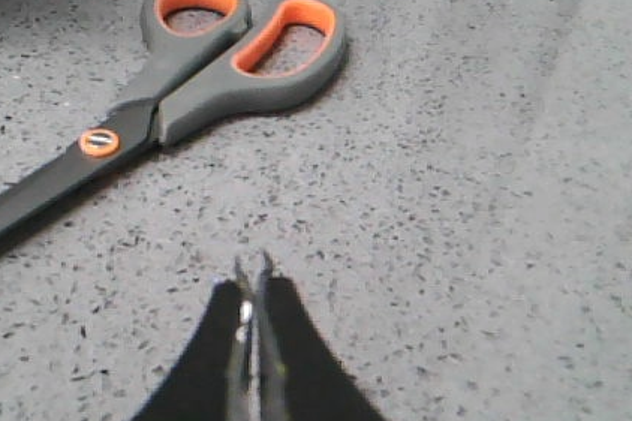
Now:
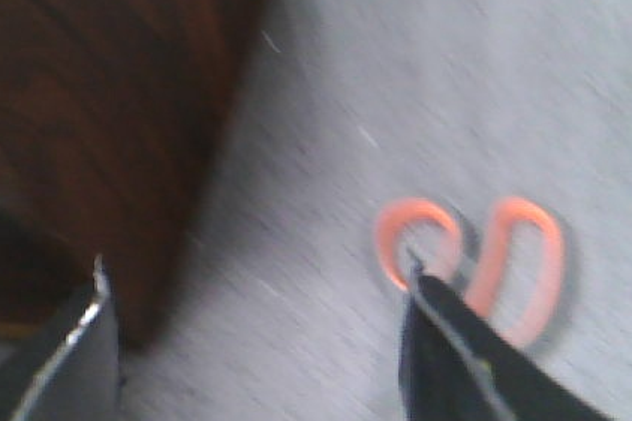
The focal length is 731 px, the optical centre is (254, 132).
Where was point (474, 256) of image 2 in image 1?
[246, 31]
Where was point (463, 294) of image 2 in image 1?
[228, 53]
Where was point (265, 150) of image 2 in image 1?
out of view
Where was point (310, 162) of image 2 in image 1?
out of view
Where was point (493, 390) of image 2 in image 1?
on the gripper
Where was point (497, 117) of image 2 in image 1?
out of view
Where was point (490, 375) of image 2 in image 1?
on the gripper
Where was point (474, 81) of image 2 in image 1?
out of view
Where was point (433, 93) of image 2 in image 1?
out of view
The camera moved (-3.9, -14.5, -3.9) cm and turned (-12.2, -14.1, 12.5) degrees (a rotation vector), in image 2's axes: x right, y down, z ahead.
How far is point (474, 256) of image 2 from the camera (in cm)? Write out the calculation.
Match in image 1: (246, 31)
Lens distortion: small
Corrected for the turn = (246, 31) rotated by (12.2, 14.1, -12.5) degrees = (391, -155)
Shift in y = -155 − 256 = -411 px
Pixels from centre = -155 − 132 = -287 px
Depth = (focal length × move down − pixels from centre × move ahead) / shift = (731 × (-14.5) − (-287) × (-3.9)) / (-411) = (-10599.5 − 1119.3) / (-411) = -11718.8 / (-411) = 28.5 cm
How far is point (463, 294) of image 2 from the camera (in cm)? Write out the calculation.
Match in image 1: (228, 53)
Lens distortion: small
Corrected for the turn = (228, 53) rotated by (12.2, 14.1, -12.5) degrees = (377, -126)
Shift in y = -126 − 294 = -420 px
Pixels from centre = -126 − 132 = -258 px
Depth = (focal length × move down − pixels from centre × move ahead) / shift = (731 × (-14.5) − (-258) × (-3.9)) / (-420) = (-10599.5 − 1006.2) / (-420) = -11605.7 / (-420) = 27.6 cm
